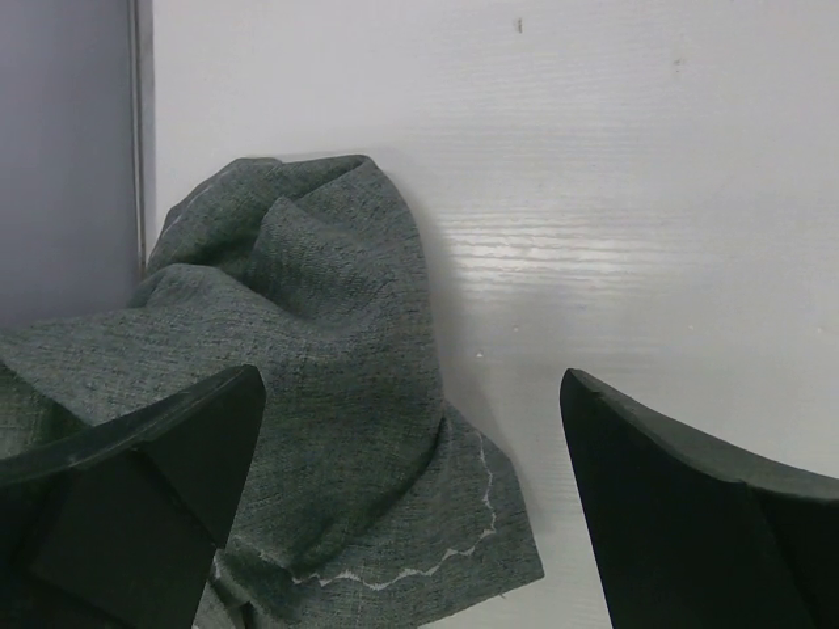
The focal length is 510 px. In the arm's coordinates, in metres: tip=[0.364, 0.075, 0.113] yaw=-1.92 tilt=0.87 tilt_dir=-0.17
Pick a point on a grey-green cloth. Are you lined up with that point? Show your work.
Grey-green cloth: at (383, 516)
Where the gripper would land, going straight down: (436, 362)
Offset right in the image ~ -0.019 m
Offset up in the image ~ -0.061 m
Image right, in the arm's axes = (cos(yaw), sin(yaw)) = (cos(-1.92), sin(-1.92)) = (-0.342, -0.940)
Image up, in the arm's axes = (-sin(yaw), cos(yaw)) = (0.940, -0.342)
Move = offset right * image right + offset up * image up = -0.019 * (-0.342, -0.940) + (-0.061) * (0.940, -0.342) = (-0.051, 0.039) m
Goal = tip + move = (0.364, 0.075) + (-0.051, 0.039) = (0.313, 0.114) m
Length of the move = sqrt((-0.051)**2 + 0.039**2) = 0.064 m
Lined up (within 0.02 m)? 0.064 >= 0.02, so no
